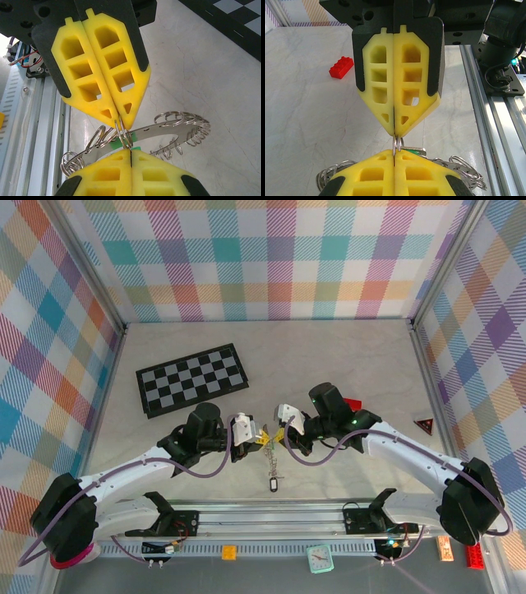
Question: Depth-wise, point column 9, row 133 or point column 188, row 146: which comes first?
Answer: point column 188, row 146

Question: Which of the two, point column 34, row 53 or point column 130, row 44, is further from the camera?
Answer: point column 34, row 53

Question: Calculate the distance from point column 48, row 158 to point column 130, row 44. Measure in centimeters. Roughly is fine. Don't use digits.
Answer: twenty-five centimetres

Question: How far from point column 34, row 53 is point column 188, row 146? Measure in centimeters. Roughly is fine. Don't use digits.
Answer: thirty-eight centimetres

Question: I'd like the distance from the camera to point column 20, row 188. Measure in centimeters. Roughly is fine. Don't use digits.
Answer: twenty-four centimetres

